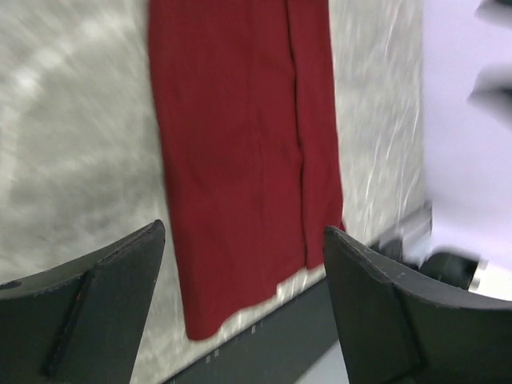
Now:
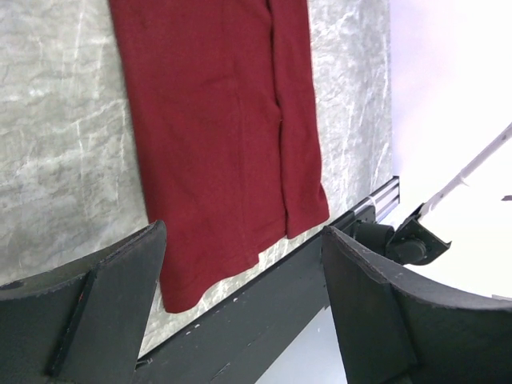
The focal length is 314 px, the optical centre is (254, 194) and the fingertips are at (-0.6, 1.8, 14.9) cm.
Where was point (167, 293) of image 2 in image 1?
[188, 321]
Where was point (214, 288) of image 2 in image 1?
[233, 318]
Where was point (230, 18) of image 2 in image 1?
[255, 75]
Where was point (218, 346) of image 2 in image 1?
[236, 373]
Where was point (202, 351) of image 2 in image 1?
[221, 378]
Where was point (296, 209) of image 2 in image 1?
[316, 242]
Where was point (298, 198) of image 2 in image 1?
[318, 232]
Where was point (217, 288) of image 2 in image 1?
[236, 319]
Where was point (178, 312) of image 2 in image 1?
[198, 339]
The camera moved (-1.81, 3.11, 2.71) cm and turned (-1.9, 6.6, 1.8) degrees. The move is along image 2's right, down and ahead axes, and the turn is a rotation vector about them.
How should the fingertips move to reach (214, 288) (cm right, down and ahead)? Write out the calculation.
In image 1: (233, 318)
Lens distortion: small
With the camera's turn undone = (233, 318) rotated by (1.9, -6.6, -1.8) degrees = (201, 309)
Parallax in y = 309 - 288 = 21 px
Pixels from centre = 309 - 194 = 115 px
Depth = (focal length · move down - pixels from centre · move ahead) / parallax = (314 · 3.11 - 115 · 2.71) / 21 = (976.54 - 311.65) / 21 = 664.89 / 21 = 31.7 cm
Right of the camera = (x - centre x) · depth / focal length = (214 - 254) · 31.7 / 314 = -4.0 cm
Down from the camera = (y - centre y) · depth / focal length = (288 - 194) · 31.7 / 314 = 9.5 cm
From the fingertips = (right, down, depth) - fingertips = (-4.0, 9.5, 31.7) - (-0.6, 1.8, 14.9) = (-3.4, 7.7, 16.8) cm
Would the fingertips close on that exact spot? no
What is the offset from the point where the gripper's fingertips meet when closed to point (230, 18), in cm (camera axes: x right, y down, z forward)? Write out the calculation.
In image 1: (255, 75)
Lens distortion: small
With the camera's turn undone = (255, 75) rotated by (1.9, -6.6, -1.8) degrees = (214, 63)
Parallax in y = 63 - 18 = 45 px
Pixels from centre = 63 - 194 = -131 px
Depth = (focal length · move down - pixels from centre · move ahead) / parallax = (314 · 3.11 - (-131) · 2.71) / 45 = (976.54 - (-355.01)) / 45 = 1331.55 / 45 = 29.6 cm
Right of the camera ≈ -2.4 cm
Down from the camera ≈ -16.7 cm
From the fingertips = (right, down, depth) - fingertips = (-2.4, -16.7, 29.6) - (-0.6, 1.8, 14.9) = (-1.8, -18.5, 14.7) cm
Would the fingertips close on that exact spot? no
